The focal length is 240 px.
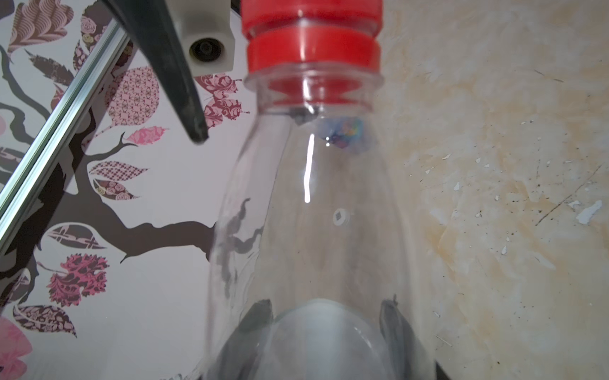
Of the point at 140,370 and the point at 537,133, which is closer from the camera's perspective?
the point at 537,133

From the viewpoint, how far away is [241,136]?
2.231ft

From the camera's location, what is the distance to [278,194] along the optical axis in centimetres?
7.9

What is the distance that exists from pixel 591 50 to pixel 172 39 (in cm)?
35.1

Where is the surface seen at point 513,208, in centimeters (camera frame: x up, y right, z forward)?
(-1.7, 20.3, 21.8)

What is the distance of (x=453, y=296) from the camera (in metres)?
0.237

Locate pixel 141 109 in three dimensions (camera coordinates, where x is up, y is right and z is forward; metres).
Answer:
(0.170, -0.362, 0.553)

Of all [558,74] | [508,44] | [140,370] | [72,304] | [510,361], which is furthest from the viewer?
[140,370]

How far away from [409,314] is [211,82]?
667 millimetres

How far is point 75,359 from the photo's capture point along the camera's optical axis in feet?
1.511

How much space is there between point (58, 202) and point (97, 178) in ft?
0.216

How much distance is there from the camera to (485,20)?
301mm

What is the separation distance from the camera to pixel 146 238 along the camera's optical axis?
53.6cm

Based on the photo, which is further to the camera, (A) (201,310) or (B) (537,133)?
(A) (201,310)

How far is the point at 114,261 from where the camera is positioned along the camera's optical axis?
0.503 meters

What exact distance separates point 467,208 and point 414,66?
9.73 inches

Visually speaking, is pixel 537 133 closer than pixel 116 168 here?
Yes

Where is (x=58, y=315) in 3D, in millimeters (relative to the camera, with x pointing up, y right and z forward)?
(-203, -426, 455)

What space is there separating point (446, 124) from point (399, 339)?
12.04 inches

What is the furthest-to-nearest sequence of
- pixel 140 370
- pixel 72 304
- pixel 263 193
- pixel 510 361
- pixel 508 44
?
pixel 140 370 > pixel 72 304 > pixel 508 44 > pixel 510 361 > pixel 263 193

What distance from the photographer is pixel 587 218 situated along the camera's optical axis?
0.583 ft

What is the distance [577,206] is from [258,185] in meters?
0.264

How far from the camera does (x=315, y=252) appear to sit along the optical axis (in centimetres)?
8.0
